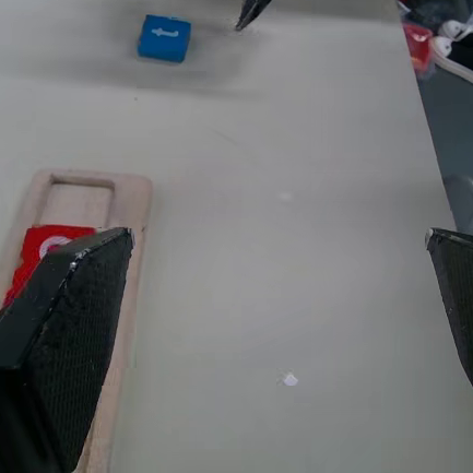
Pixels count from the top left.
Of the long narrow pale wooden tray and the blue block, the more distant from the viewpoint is the blue block.
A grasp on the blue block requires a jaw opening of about 3 centimetres.
